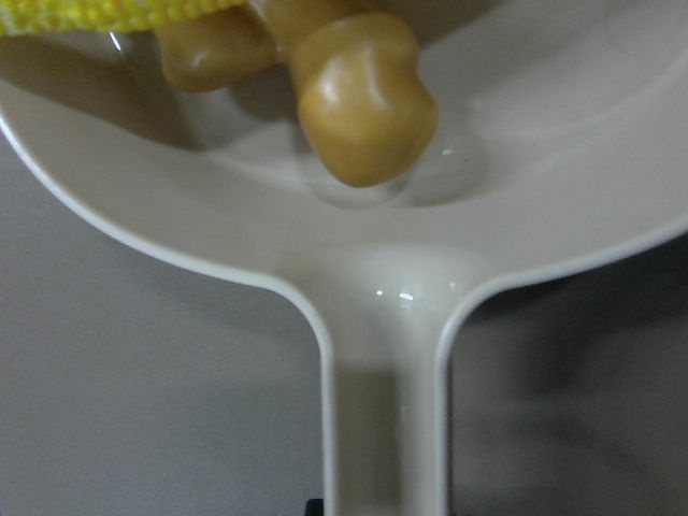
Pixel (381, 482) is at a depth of 12.0 centimetres.
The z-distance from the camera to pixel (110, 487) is 21.1 centimetres.
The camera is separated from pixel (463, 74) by 16.2 centimetres.
